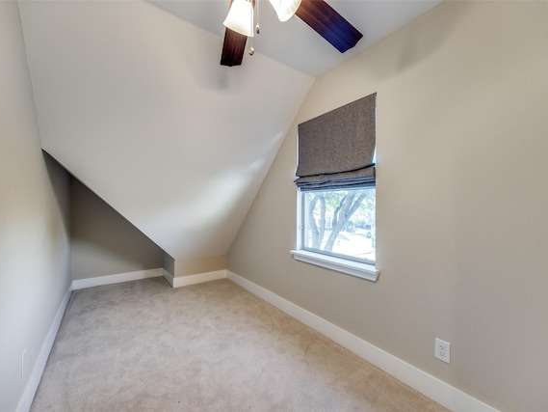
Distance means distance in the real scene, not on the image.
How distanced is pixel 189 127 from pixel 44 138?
1.03 metres

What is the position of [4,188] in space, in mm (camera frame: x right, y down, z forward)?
(-1262, -81, 1217)

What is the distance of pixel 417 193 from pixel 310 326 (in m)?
1.49

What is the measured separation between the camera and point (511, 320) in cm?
117

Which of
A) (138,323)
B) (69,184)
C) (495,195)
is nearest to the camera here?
(495,195)

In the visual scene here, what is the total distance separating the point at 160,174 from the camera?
2.38m

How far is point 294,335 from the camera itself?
2181 mm

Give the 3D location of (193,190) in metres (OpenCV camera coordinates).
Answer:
(-0.84, -0.16, 2.67)

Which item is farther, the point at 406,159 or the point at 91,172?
the point at 91,172

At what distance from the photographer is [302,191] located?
244 centimetres

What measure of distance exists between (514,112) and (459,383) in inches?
55.1

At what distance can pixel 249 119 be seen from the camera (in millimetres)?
2286

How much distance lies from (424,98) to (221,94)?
56.1 inches

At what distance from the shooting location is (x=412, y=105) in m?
1.55

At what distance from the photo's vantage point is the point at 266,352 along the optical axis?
6.37 feet

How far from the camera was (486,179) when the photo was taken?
1.26 m

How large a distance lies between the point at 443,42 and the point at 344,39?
21.5 inches

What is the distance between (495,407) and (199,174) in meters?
2.59

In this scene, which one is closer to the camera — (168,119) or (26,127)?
(26,127)

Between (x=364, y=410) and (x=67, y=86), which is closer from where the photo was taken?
(x=364, y=410)

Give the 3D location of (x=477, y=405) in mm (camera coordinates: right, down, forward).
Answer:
(1032, 1011, 1272)

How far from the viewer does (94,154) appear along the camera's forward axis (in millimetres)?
2084

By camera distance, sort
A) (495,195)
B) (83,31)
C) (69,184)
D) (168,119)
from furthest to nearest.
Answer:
(69,184)
(168,119)
(83,31)
(495,195)
